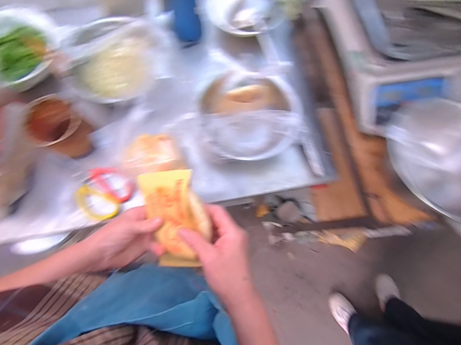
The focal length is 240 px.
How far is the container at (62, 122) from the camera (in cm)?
48.9
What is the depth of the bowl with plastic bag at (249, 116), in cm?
49.0
